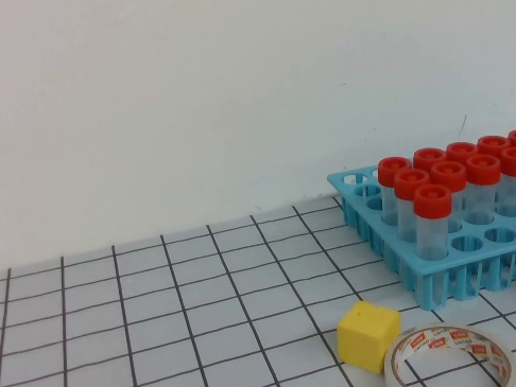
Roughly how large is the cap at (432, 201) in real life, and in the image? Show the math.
True size ≈ 2.8 cm
Edge pixels: (414, 201), (451, 201)
Size in the image = 451 - 414 = 37 px
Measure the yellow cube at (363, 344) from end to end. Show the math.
True size ≈ 4.6 cm
Edge pixels: (356, 366), (376, 307)
Size in the image = √((376 - 356)² + (366 - 307)²) = 62 px
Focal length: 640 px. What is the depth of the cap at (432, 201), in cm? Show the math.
Distance from the camera = focal length · true size / size in the image = 640 · 2.8 / 37 = 48.4 cm
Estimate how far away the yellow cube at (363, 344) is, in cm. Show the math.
Distance from the camera = focal length · true size / size in the image = 640 · 4.6 / 62 = 47.5 cm
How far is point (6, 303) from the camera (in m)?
0.572
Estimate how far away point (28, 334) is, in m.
0.530
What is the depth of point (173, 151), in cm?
64.0
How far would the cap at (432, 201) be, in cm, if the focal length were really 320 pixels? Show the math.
Distance from the camera = focal length · true size / size in the image = 320 · 2.8 / 37 = 24.2 cm
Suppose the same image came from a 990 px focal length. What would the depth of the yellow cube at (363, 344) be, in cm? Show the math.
Distance from the camera = focal length · true size / size in the image = 990 · 4.6 / 62 = 73.5 cm
